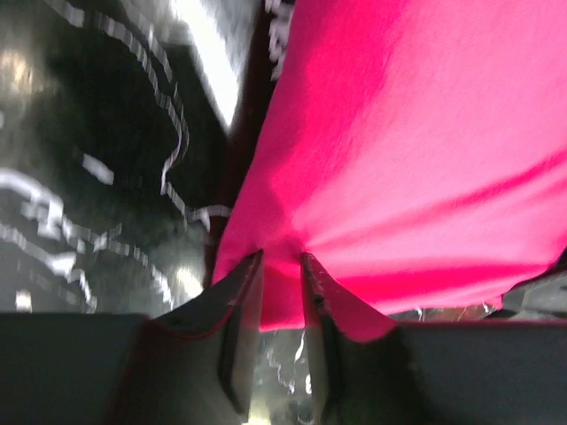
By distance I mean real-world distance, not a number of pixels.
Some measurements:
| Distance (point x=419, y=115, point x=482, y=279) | 11 cm |
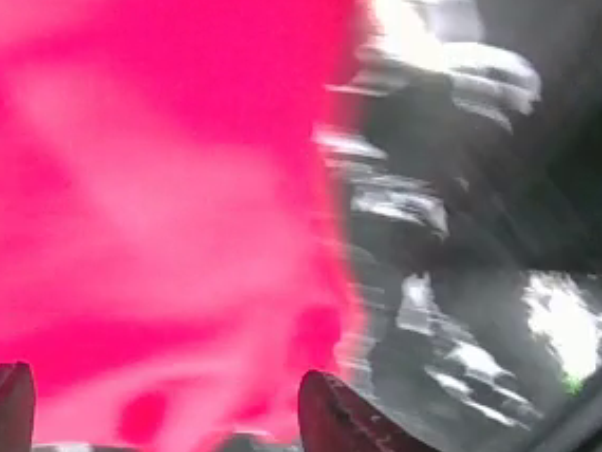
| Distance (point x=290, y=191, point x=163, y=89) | 5 cm |
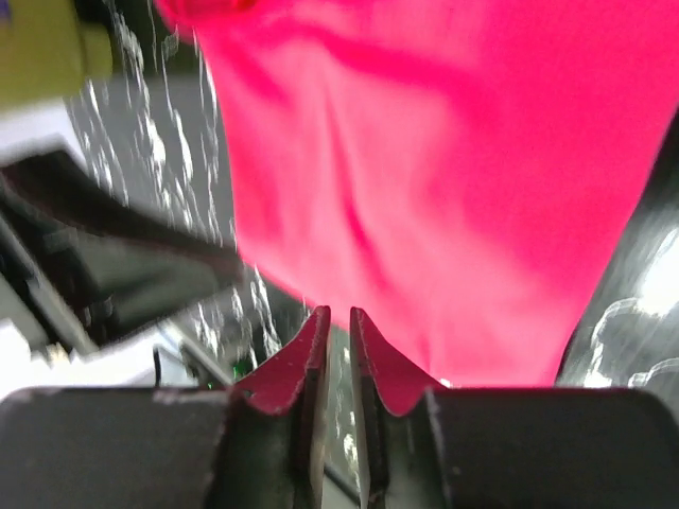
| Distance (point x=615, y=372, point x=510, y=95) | 12 cm |
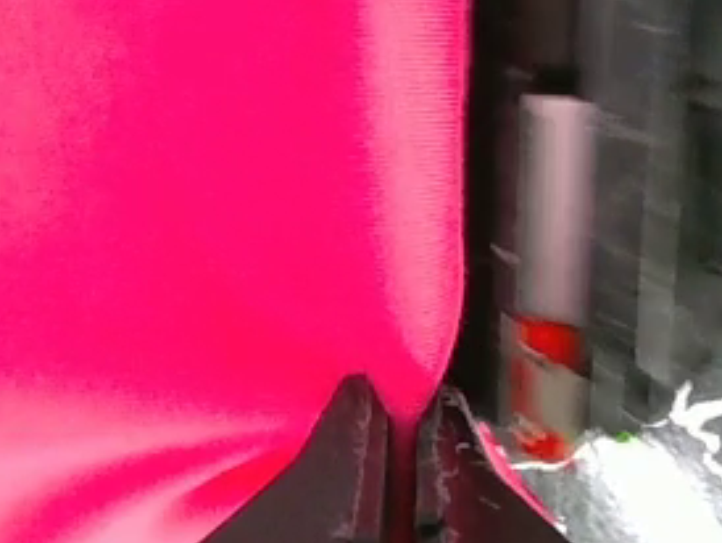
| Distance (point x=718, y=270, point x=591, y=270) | 2 cm |
